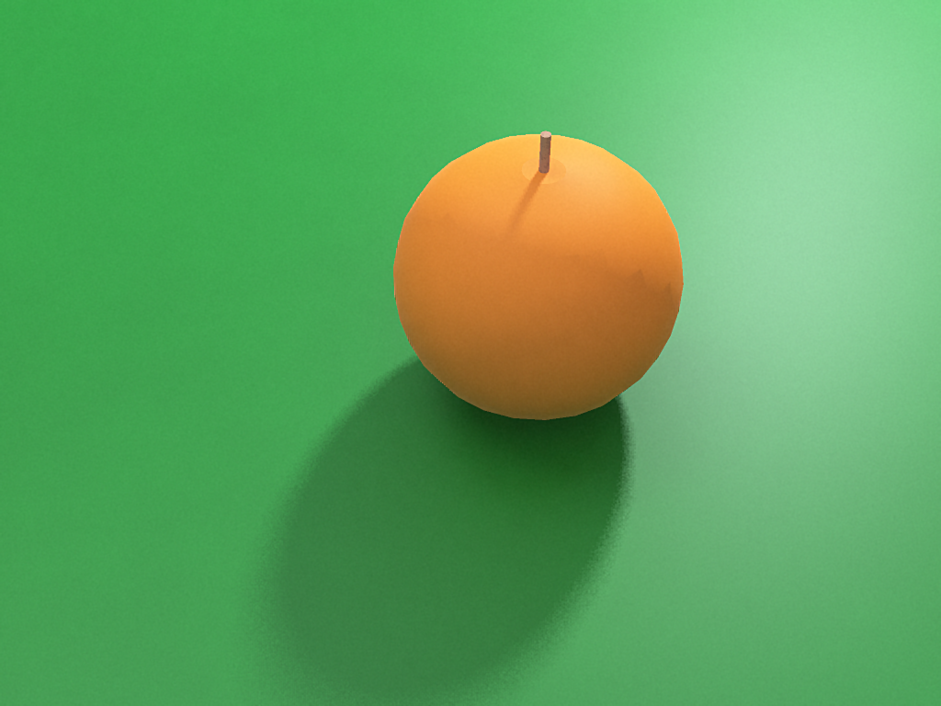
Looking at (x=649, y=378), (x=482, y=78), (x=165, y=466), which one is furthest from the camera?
(x=482, y=78)

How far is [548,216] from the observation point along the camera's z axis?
0.288m

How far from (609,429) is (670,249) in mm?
53

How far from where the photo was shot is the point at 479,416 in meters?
0.332

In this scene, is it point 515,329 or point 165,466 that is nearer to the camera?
point 515,329

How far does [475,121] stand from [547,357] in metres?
0.158

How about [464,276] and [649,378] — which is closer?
[464,276]

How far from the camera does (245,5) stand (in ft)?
1.572

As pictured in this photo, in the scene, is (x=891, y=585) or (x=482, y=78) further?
(x=482, y=78)

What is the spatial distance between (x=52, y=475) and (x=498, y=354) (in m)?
0.118

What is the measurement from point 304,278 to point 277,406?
0.051m

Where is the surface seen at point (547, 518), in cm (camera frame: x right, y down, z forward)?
(1.9, 4.0, 30.9)

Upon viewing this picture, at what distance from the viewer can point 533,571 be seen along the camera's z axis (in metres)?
0.298

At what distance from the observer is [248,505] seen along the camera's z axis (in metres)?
0.311

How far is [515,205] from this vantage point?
0.290m

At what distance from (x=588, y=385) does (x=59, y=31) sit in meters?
0.274

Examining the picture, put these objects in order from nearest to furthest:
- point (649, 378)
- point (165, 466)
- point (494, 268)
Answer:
point (494, 268) < point (165, 466) < point (649, 378)

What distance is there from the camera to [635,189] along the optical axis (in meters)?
0.301

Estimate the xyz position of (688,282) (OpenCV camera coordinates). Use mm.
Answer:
(64, -21, 370)

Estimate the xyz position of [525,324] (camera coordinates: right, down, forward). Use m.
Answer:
(0.012, -0.007, 0.287)

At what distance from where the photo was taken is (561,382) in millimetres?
296

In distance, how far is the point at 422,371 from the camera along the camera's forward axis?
344 mm

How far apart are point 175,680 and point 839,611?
15.1 centimetres
